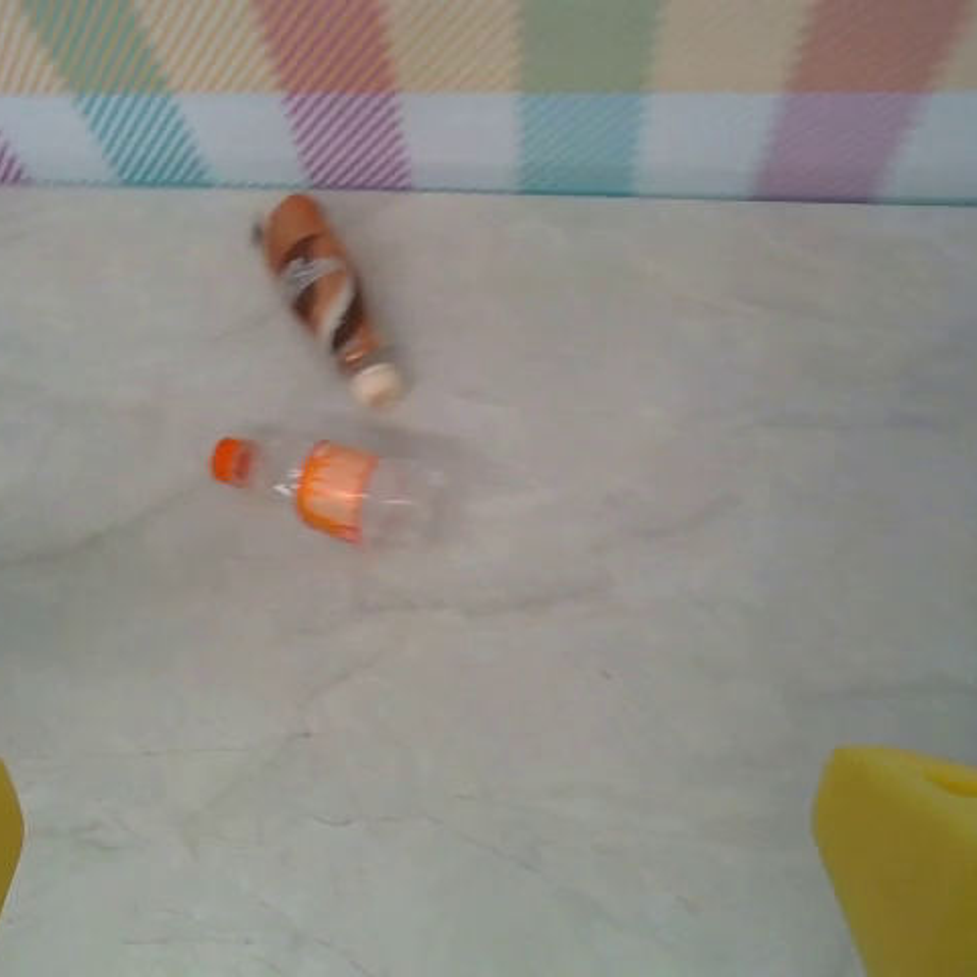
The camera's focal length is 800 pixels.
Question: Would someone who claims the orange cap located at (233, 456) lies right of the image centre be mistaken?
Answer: yes

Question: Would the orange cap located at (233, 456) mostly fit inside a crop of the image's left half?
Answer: yes

